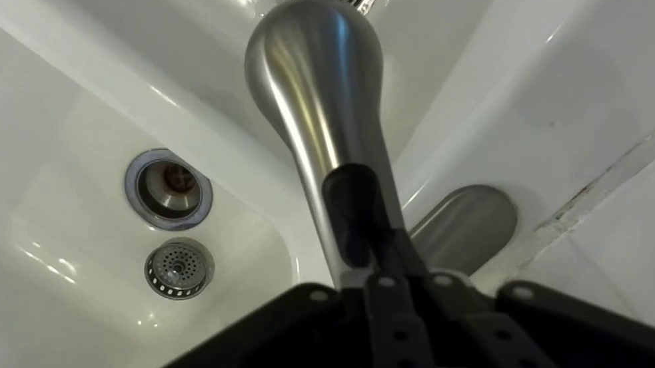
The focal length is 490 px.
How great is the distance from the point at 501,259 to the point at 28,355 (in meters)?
0.55

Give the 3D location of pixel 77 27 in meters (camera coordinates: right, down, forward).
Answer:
(-0.190, -0.119, 0.366)

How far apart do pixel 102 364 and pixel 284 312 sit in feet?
2.03

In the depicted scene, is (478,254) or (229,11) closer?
(478,254)

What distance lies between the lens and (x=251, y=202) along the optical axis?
16.54 inches

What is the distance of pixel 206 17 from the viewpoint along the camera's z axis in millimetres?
518

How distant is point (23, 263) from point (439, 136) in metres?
0.57

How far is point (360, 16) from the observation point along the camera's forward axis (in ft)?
0.60

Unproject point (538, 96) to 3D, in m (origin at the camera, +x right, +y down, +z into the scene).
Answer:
(0.144, -0.060, 0.348)

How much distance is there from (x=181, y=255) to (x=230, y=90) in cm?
26.1

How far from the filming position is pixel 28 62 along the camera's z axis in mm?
539

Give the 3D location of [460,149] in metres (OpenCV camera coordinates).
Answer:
(0.096, -0.025, 0.364)

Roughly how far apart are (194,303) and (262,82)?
522 mm

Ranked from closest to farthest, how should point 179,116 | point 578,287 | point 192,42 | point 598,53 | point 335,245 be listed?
point 335,245
point 598,53
point 578,287
point 179,116
point 192,42

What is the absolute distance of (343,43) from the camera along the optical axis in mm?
174

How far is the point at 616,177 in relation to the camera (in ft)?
1.20

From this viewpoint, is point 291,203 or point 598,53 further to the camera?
point 291,203

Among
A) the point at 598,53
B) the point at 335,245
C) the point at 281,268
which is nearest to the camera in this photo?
the point at 335,245

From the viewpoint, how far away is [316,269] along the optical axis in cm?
43.0

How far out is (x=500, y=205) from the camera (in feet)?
1.23

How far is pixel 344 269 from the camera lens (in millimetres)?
163

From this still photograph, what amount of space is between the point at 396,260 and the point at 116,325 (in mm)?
626
